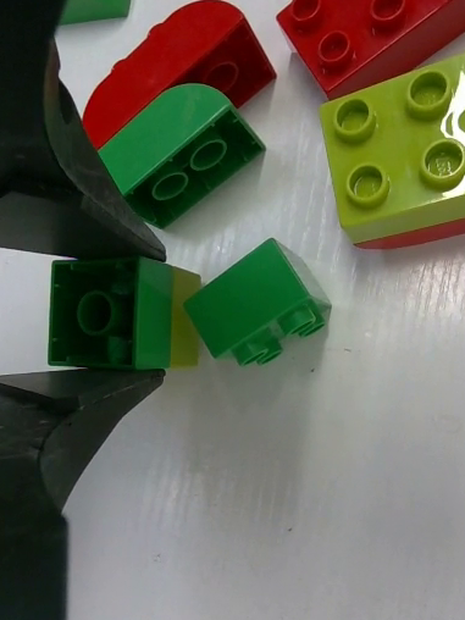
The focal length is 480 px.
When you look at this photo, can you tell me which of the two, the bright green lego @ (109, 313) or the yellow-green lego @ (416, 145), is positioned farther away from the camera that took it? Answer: bright green lego
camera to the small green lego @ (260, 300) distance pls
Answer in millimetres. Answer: 126
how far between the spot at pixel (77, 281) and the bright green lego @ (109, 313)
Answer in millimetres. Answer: 14
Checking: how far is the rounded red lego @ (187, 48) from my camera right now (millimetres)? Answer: 142
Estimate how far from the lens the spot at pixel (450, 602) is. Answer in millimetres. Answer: 131
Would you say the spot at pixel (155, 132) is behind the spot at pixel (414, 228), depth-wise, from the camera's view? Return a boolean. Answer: True
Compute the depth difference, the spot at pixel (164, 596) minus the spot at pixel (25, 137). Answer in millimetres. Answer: 107
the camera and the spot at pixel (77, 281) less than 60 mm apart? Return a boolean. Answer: False
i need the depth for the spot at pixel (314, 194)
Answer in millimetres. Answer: 156
